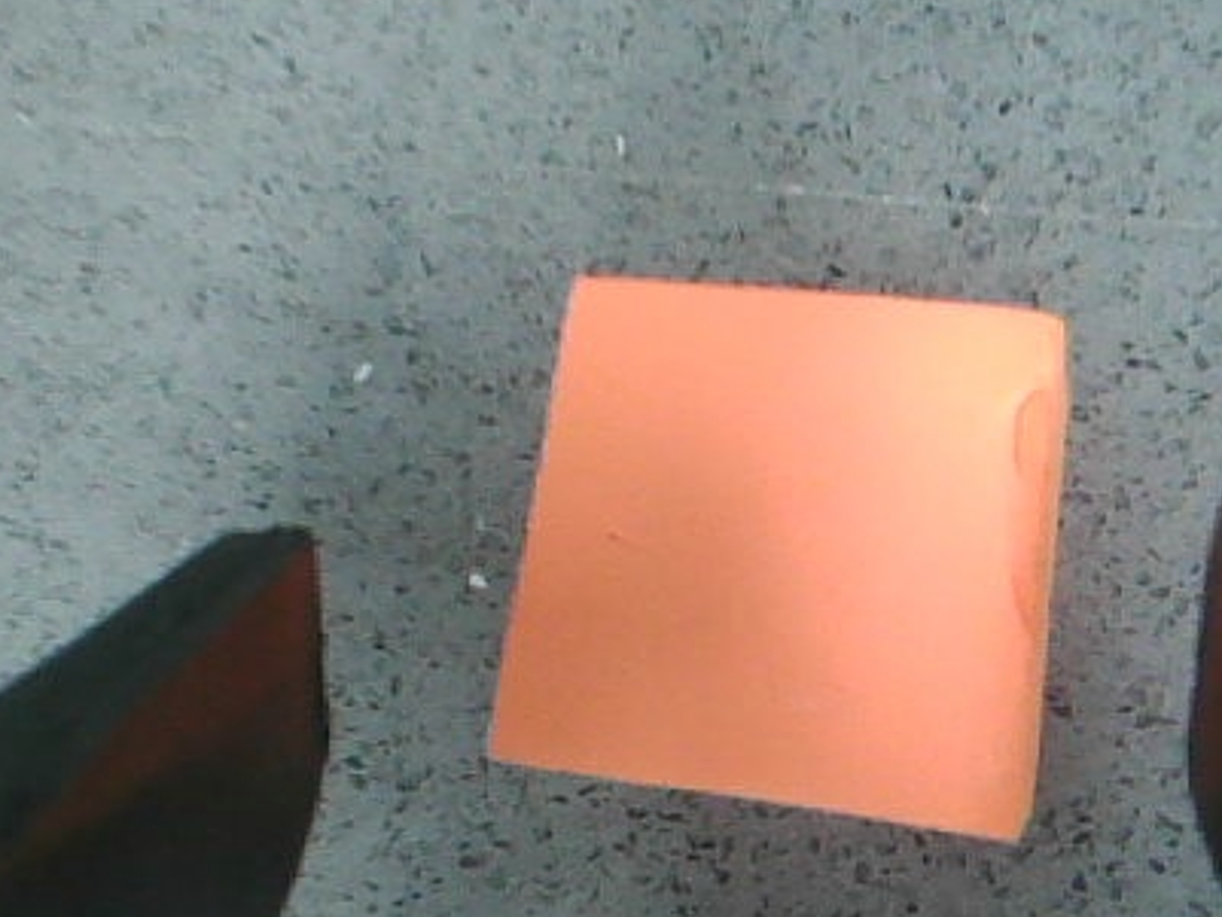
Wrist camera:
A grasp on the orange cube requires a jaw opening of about 2.4 in.
